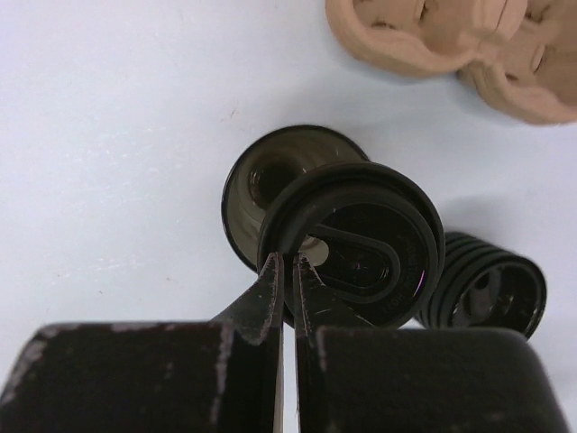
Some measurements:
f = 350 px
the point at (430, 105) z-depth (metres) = 0.289
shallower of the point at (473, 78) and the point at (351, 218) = point at (351, 218)
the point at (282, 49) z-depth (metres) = 0.257
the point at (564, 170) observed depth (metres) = 0.331
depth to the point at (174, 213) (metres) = 0.269
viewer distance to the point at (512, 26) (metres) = 0.221
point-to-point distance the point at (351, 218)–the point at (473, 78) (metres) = 0.164
